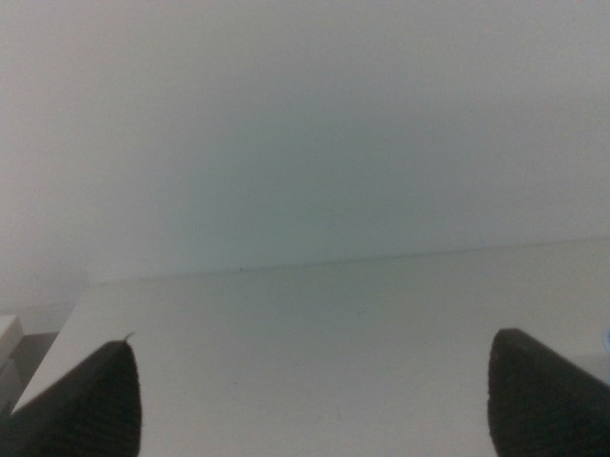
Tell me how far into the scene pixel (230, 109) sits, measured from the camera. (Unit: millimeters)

Pixel (230, 109) sits about 596 mm away.

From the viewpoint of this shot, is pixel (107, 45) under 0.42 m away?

Nope.

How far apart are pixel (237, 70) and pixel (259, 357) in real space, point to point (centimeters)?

Roughly 28.6 cm.

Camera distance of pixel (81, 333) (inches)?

It's about 22.2 in away.

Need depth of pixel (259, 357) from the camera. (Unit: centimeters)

It's about 50.0 cm away.

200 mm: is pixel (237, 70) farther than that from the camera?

Yep.

